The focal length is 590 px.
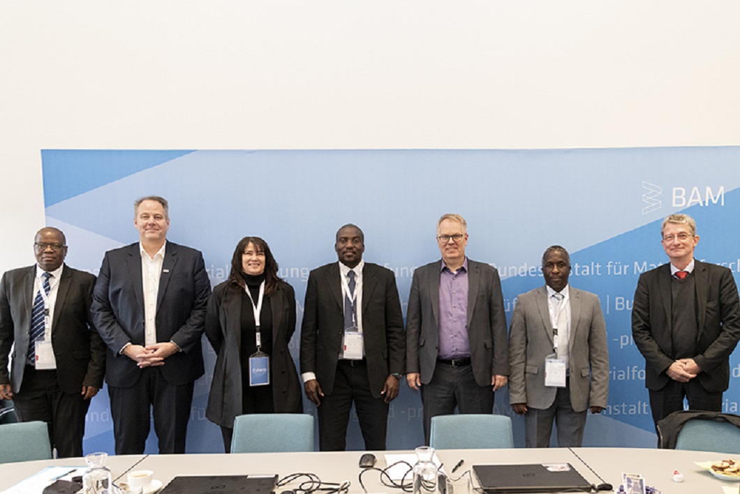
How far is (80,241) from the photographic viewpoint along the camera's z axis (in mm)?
4391

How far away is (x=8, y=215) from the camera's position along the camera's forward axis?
447cm

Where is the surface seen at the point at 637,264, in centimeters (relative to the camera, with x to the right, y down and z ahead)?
(207, 14, 453)

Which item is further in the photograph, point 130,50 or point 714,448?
point 130,50

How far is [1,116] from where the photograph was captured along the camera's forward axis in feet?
14.4

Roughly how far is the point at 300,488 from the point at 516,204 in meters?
2.96

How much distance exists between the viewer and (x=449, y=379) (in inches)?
156

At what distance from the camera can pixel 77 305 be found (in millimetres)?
3934

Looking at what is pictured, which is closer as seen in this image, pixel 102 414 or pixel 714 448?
pixel 714 448

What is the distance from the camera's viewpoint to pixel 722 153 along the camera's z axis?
15.0 feet

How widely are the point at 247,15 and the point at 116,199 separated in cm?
170

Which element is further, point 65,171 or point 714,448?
point 65,171

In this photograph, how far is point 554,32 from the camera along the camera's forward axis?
14.9 ft

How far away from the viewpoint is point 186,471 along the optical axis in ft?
8.18

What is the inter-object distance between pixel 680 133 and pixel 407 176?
7.14 ft

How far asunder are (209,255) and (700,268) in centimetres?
347

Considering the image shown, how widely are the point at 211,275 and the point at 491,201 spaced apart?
7.29 feet

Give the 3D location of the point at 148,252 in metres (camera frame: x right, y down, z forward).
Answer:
(-1.53, 0.04, 4.04)

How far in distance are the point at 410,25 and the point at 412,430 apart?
310 cm

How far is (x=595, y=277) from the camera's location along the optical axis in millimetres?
4527

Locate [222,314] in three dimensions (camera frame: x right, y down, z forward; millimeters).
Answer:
(-960, 438, 3809)
